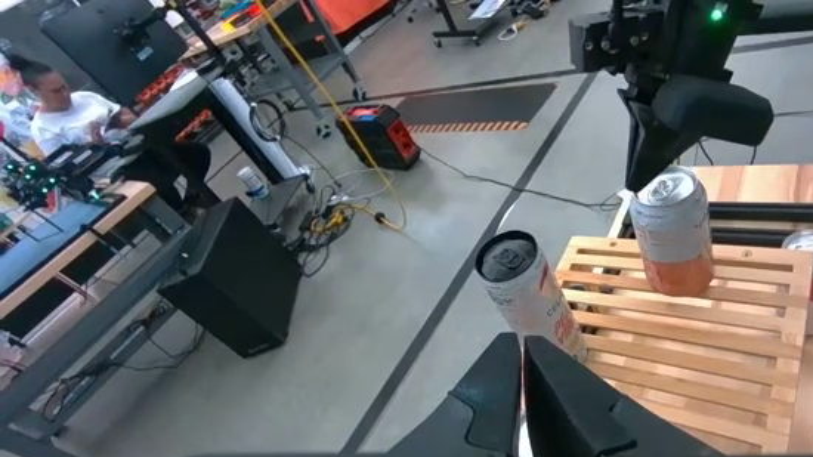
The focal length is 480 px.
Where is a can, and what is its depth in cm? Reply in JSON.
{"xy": [513, 271], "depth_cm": 37.5}
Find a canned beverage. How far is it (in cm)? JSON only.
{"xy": [668, 204], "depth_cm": 40.5}
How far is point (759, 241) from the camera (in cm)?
66.7
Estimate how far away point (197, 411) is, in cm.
231.0
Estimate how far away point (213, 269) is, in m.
2.090
